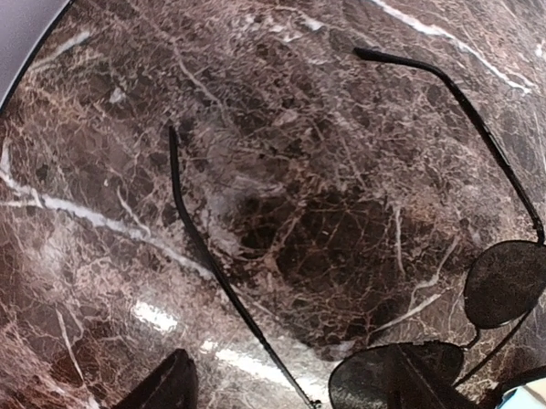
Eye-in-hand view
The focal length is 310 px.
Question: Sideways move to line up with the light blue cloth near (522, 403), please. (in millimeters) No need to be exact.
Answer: right 178

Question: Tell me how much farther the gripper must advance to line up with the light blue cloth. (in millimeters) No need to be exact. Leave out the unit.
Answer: 15

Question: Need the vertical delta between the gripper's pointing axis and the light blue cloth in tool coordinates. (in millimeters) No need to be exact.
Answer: down 117

